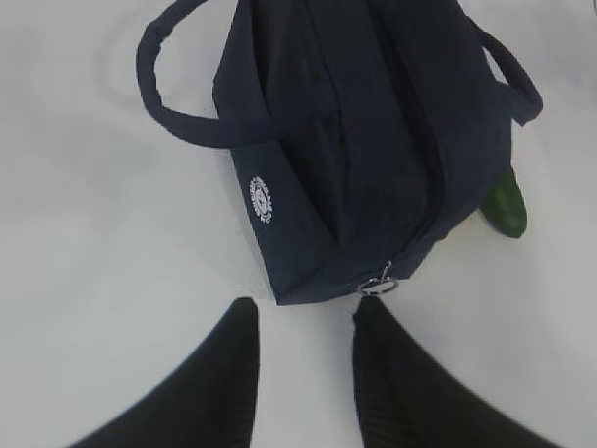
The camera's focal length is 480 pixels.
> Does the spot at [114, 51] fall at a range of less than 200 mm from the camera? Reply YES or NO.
NO
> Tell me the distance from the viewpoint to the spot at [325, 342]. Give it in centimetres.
about 33.9 cm
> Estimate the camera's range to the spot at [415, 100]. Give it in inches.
about 9.0 in
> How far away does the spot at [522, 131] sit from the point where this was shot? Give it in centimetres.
about 49.3 cm
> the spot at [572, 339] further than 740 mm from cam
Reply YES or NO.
NO
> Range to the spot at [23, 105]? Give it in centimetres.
about 36.5 cm
